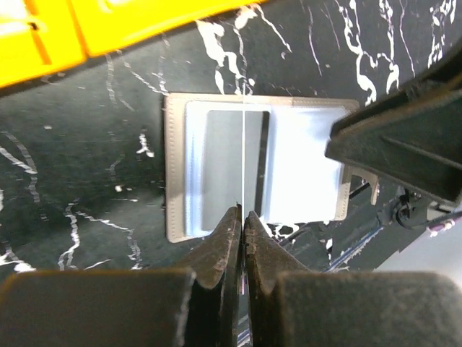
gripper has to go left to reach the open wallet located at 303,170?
no
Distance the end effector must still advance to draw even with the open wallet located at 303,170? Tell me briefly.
86 mm more.
